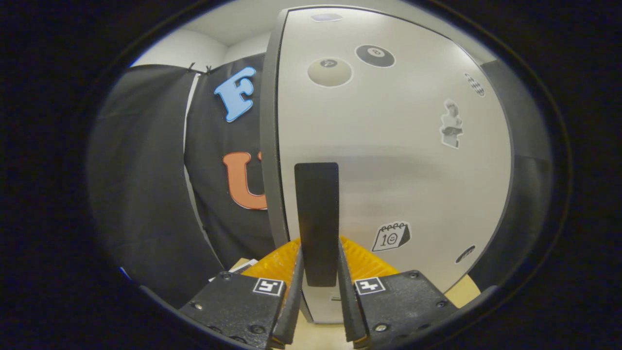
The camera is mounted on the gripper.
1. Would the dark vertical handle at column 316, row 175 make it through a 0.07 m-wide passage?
yep
